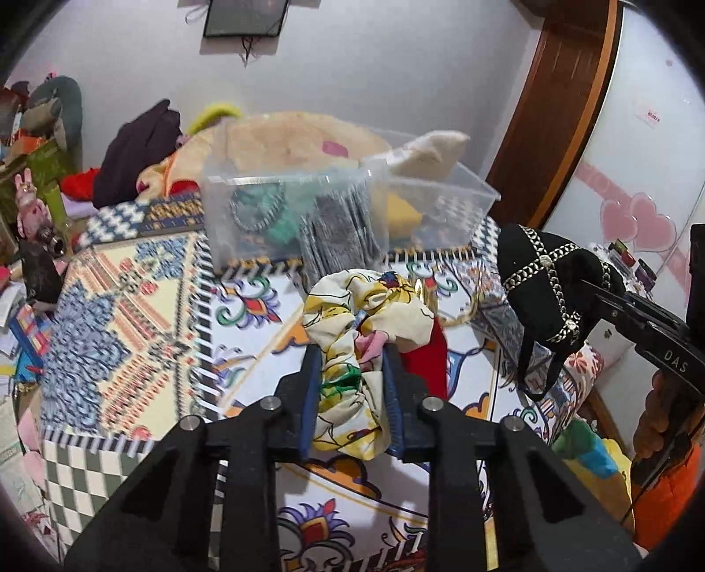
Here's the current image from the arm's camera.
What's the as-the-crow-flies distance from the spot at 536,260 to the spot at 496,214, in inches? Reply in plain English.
A straight line from the spot at 536,260 to the spot at 496,214 would be 91.6 inches long.
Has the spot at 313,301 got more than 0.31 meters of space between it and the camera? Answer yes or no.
no
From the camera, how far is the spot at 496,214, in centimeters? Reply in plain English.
The spot at 496,214 has a depth from the camera of 208.4 centimeters.
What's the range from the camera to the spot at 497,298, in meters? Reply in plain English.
The range from the camera to the spot at 497,298 is 0.236 meters.
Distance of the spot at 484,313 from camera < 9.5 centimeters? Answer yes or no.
no
